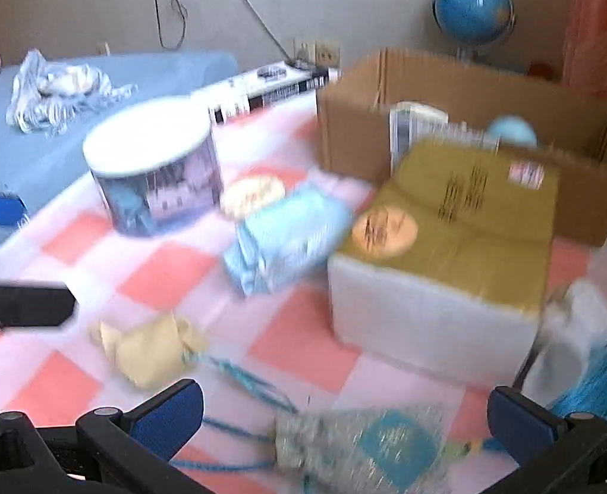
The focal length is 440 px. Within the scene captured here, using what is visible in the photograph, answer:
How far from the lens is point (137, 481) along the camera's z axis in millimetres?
62

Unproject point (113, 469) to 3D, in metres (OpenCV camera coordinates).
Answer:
(-0.035, 0.039, 0.067)

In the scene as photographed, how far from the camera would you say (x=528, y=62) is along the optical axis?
108.8 cm

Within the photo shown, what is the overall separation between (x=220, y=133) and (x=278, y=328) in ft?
0.880

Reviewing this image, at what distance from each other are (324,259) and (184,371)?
103mm

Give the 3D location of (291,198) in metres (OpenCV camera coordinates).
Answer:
(-0.007, -0.029, 0.265)

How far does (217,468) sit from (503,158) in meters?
0.232

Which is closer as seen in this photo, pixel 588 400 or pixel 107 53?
pixel 588 400

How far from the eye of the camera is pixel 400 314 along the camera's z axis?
192mm

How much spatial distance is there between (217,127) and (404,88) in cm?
19.5

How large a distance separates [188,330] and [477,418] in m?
0.149

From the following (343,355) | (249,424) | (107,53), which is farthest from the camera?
(107,53)

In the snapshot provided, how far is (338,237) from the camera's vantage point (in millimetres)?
266

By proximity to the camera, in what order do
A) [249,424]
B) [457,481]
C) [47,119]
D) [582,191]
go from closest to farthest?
[457,481] < [249,424] < [582,191] < [47,119]

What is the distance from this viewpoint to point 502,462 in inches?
6.55

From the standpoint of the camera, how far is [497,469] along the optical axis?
165 millimetres

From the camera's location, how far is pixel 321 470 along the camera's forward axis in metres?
0.163

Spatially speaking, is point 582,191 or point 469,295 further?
point 582,191

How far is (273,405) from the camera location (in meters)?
0.204

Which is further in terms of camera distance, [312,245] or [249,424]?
[312,245]

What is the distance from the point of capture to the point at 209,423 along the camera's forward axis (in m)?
0.198

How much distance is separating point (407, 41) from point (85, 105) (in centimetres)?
93.6

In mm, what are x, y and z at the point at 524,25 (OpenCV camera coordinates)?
(602, -644, 1029)
